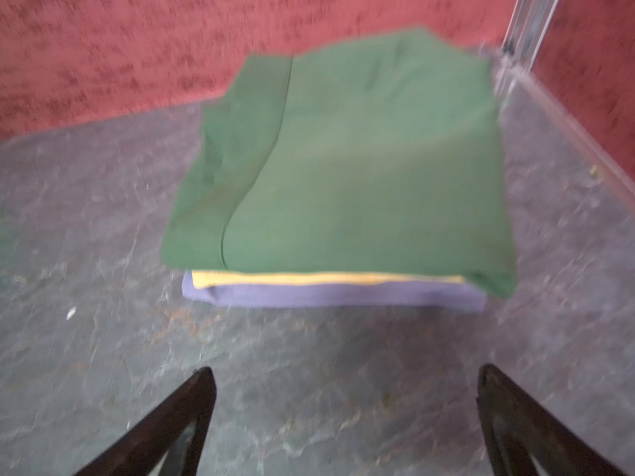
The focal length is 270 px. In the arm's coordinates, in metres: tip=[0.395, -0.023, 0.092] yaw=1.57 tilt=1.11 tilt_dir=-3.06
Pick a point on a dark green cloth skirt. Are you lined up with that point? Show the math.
Dark green cloth skirt: at (356, 172)
Where the gripper would land if lowered vertically: (362, 409)
Gap right in the image ~ 0.006 m, ignoring height (the point only appears left of the landing spot because of the viewpoint)
Gap up in the image ~ 0.106 m
Image right, in the arm's axes = (cos(yaw), sin(yaw)) = (cos(1.57), sin(1.57)) = (0.001, 1.000)
Image up, in the arm's axes = (-sin(yaw), cos(yaw)) = (-1.000, 0.001)
Move = gap right * image right + gap up * image up = 0.006 * (0.001, 1.000) + 0.106 * (-1.000, 0.001) = (-0.106, 0.006) m
Target = tip + move = (0.395, -0.023) + (-0.106, 0.006) = (0.289, -0.017) m
Length of the move = sqrt((-0.106)**2 + 0.006**2) = 0.106 m
Lined up (within 0.02 m)? 0.106 >= 0.02, so no
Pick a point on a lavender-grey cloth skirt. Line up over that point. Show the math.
Lavender-grey cloth skirt: at (337, 295)
Where the gripper would land if lowered vertically: (362, 409)
Gap right in the image ~ -0.015 m
Gap up in the image ~ 0.061 m
Image right, in the arm's axes = (cos(yaw), sin(yaw)) = (cos(1.57), sin(1.57)) = (0.001, 1.000)
Image up, in the arm's axes = (-sin(yaw), cos(yaw)) = (-1.000, 0.001)
Move = gap right * image right + gap up * image up = -0.015 * (0.001, 1.000) + 0.061 * (-1.000, 0.001) = (-0.061, -0.015) m
Target = tip + move = (0.395, -0.023) + (-0.061, -0.015) = (0.334, -0.038) m
Length of the move = sqrt((-0.061)**2 + (-0.015)**2) = 0.063 m
Lined up before moving (within 0.02 m)? 0.063 >= 0.02, so no
